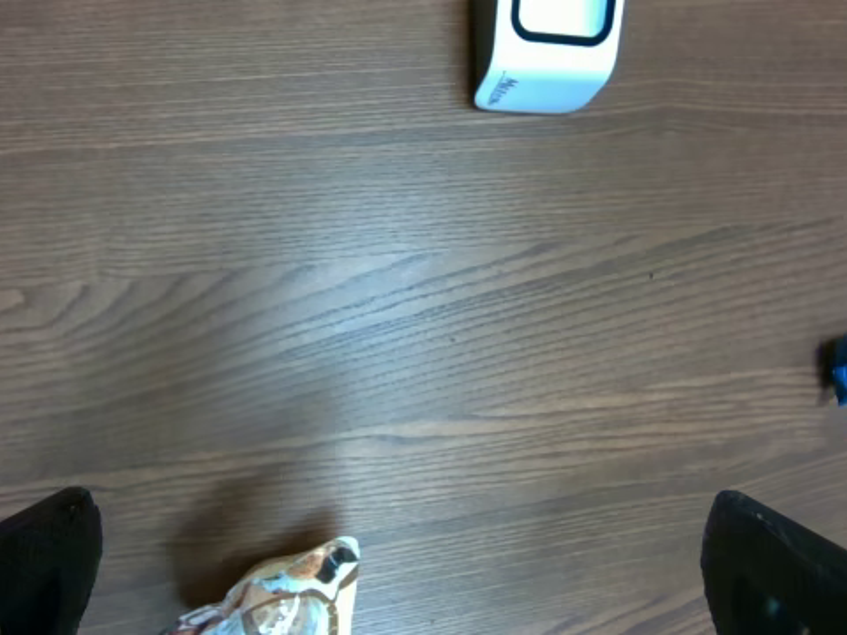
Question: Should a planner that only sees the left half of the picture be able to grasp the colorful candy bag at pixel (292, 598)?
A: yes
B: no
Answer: A

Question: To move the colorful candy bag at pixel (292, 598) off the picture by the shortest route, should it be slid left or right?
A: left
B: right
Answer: A

